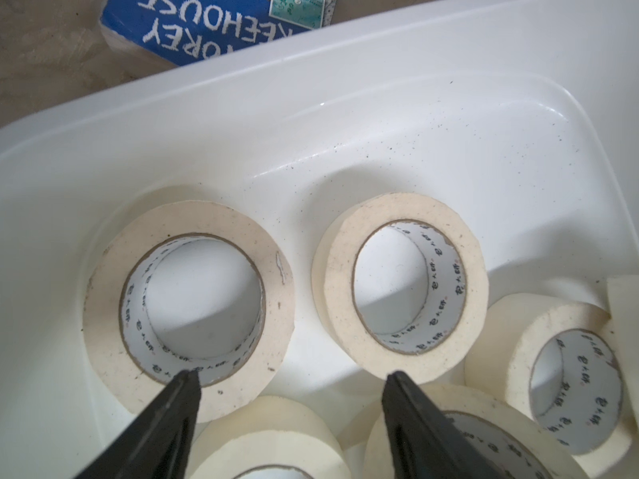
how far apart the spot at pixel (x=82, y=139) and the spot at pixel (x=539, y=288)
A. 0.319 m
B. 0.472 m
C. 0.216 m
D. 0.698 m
A.
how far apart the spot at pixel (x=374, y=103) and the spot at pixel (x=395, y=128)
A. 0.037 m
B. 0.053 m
A.
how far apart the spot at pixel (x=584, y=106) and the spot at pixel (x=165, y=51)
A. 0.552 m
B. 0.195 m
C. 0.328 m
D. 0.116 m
C.
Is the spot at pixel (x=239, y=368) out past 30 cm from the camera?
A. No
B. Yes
A.
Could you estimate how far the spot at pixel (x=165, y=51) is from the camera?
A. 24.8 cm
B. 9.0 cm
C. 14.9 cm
C.
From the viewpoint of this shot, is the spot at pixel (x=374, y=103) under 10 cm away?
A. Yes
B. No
B.
